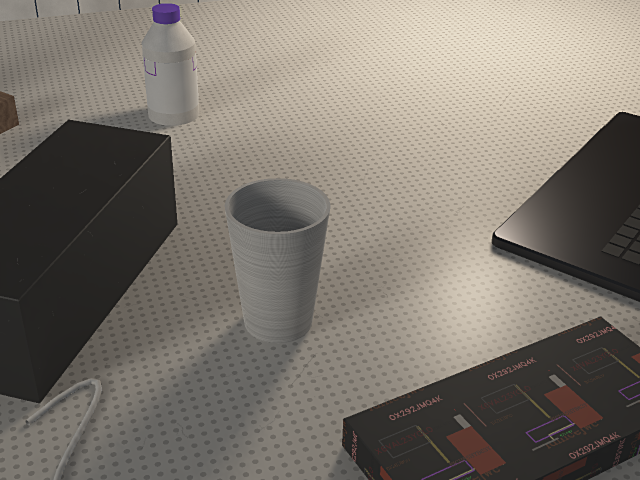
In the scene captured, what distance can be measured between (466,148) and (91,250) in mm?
473

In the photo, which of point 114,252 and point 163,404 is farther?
point 114,252

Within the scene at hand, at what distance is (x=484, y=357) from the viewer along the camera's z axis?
72.2 cm

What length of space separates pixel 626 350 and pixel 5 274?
0.46 metres

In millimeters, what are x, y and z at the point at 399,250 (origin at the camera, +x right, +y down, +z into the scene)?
(74, 10, 844)

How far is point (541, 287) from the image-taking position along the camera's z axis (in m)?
0.80

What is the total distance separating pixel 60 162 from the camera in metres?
0.77

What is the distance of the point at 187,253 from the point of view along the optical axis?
83.2cm

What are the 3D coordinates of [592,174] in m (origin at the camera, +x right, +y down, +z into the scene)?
(0.285, -0.068, 0.946)

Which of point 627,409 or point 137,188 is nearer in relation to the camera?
point 627,409

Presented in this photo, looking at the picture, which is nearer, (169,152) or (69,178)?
(69,178)

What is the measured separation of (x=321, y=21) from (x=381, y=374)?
2.492ft

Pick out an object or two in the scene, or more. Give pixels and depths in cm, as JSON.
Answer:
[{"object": "bottle", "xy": [170, 69], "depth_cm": 100.5}]

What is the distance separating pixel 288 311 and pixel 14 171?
261 millimetres

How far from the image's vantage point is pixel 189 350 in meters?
0.72

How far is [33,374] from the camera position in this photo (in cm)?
65.1

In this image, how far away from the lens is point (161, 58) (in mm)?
998

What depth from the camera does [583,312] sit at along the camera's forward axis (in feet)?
2.54
